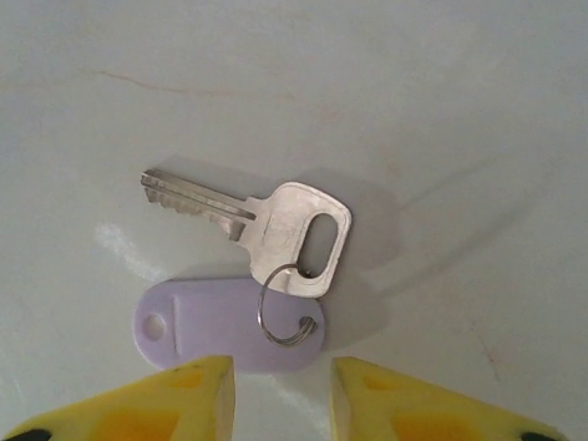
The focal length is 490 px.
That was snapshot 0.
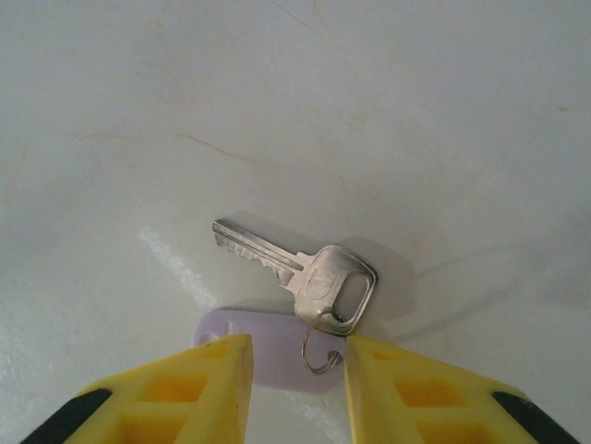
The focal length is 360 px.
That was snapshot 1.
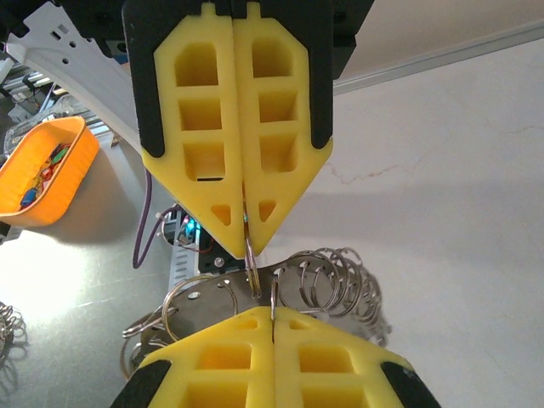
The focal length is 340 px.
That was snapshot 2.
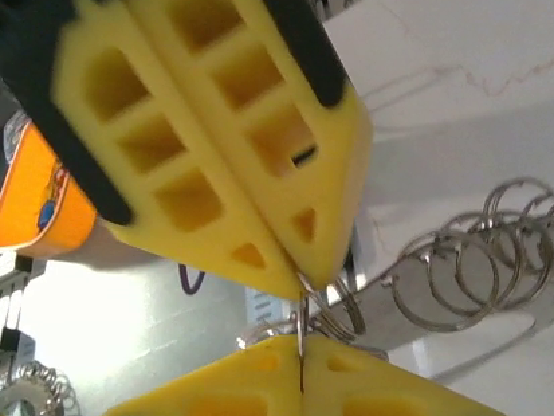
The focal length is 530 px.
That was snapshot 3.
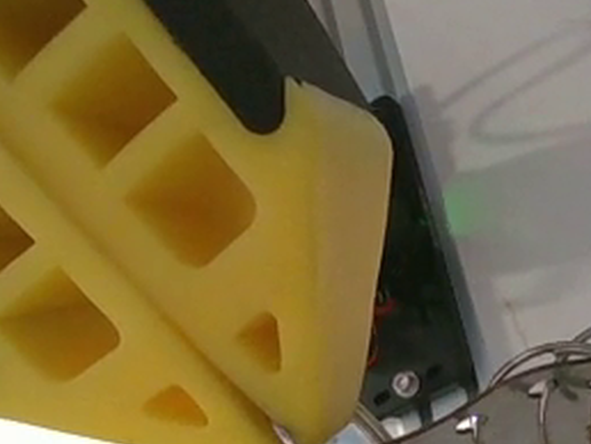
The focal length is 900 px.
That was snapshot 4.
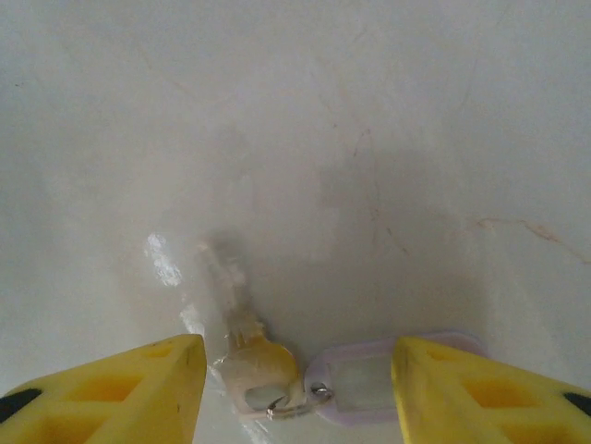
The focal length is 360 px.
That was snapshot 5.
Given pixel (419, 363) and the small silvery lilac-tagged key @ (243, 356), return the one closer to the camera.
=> pixel (419, 363)
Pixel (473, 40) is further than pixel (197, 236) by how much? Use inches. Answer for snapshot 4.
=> 18
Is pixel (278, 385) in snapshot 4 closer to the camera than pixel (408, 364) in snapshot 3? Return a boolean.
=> True
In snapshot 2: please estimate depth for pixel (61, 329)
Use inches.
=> 20
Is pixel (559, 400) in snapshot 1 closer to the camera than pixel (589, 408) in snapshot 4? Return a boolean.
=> True
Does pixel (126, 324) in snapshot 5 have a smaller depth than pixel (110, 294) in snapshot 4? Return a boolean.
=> False
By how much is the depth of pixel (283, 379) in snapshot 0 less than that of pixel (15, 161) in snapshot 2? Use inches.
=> 22
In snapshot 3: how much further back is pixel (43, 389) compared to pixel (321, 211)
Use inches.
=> 21
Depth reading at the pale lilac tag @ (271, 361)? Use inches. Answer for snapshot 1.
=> 4
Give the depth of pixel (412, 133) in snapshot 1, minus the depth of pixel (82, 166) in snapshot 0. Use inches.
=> -1
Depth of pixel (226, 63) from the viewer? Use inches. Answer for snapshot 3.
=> 4
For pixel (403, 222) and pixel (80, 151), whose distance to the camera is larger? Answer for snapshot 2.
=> pixel (80, 151)
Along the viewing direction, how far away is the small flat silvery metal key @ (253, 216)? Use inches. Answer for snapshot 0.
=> 5
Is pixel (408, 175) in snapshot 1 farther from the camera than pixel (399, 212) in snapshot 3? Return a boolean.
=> False
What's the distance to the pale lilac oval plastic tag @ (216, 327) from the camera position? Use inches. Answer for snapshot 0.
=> 5
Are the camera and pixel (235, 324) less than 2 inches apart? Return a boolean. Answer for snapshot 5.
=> False
